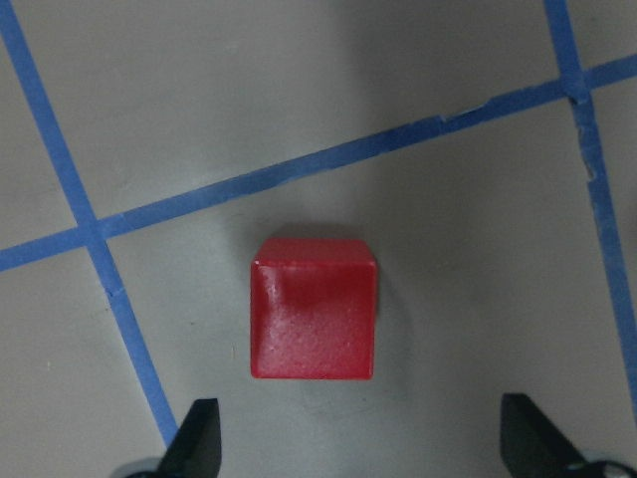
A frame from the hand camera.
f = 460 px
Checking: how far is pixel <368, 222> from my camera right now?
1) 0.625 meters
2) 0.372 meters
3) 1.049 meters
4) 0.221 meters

4) 0.221 meters

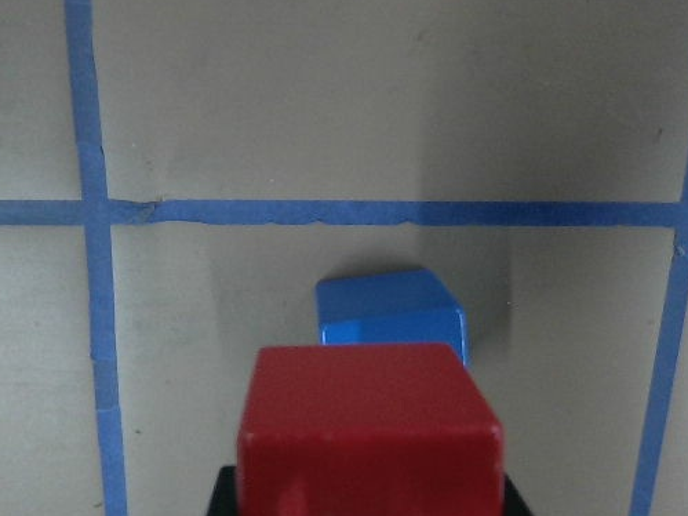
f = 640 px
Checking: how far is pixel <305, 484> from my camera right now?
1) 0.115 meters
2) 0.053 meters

1) 0.115 meters

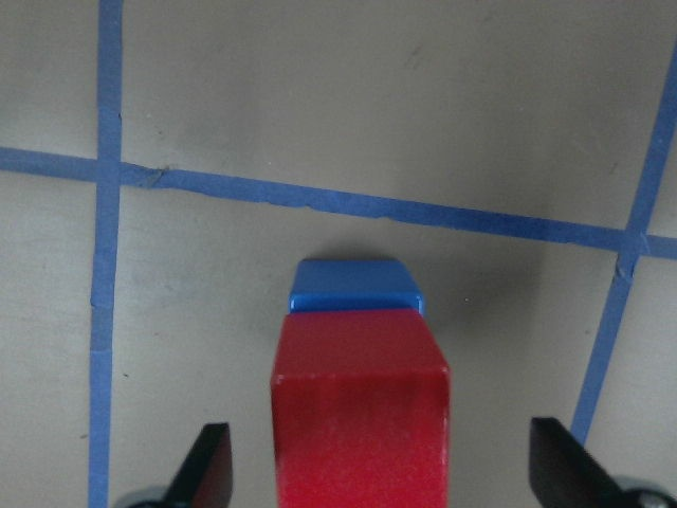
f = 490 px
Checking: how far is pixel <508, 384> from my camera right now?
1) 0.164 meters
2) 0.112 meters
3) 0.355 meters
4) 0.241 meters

4) 0.241 meters

